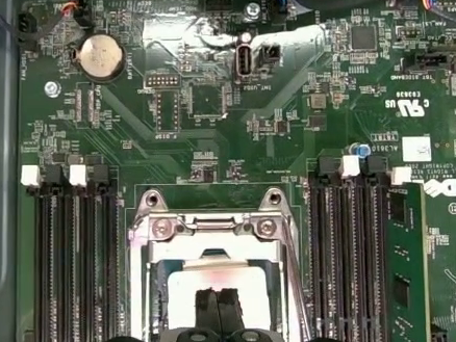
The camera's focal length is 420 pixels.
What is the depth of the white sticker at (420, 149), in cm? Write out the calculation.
Physical size: about 1.3 cm
Edges: (402, 149), (430, 149)
Size in pixels = 430 - 402 = 28 px
Distance = focal length * physical size / size in pixels = 420 * 1.3 / 28 = 19.5 cm
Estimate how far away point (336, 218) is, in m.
0.184
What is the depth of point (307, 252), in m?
0.185
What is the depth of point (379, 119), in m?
0.190
